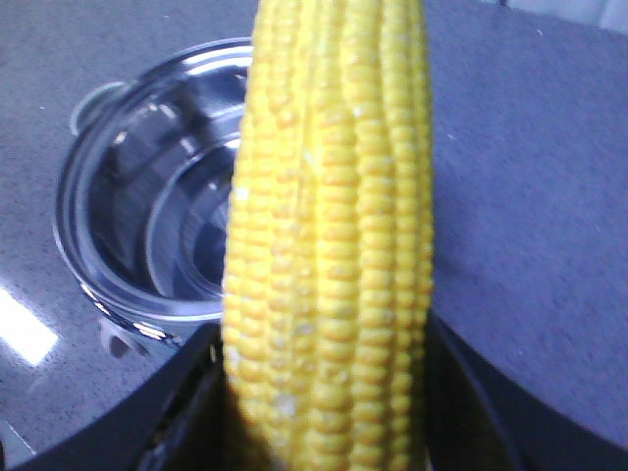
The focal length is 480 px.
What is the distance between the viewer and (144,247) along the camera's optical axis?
0.38 meters

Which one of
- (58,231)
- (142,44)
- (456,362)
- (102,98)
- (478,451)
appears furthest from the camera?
(142,44)

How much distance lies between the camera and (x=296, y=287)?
91 millimetres

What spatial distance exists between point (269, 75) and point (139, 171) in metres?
0.33

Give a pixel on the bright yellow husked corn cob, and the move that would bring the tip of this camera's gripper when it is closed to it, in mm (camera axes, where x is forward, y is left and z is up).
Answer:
(330, 235), offset (-24, -1, 30)

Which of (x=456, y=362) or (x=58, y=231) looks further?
(x=58, y=231)

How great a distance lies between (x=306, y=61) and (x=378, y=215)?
35mm

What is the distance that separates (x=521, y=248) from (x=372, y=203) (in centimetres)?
36.1

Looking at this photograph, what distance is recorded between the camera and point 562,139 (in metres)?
0.46

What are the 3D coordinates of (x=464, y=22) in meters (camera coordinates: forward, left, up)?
(0.570, -0.180, 0.237)

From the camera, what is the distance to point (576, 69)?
1.662 feet

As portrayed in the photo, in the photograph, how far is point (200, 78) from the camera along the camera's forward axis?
402 mm

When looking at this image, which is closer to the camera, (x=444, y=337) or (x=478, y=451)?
(x=478, y=451)

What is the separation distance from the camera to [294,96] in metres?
0.10

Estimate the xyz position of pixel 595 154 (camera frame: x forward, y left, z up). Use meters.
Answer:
(0.450, -0.263, 0.064)

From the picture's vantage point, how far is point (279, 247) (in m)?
0.09

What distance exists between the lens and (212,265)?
0.42 metres

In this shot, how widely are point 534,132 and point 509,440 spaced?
0.47 meters
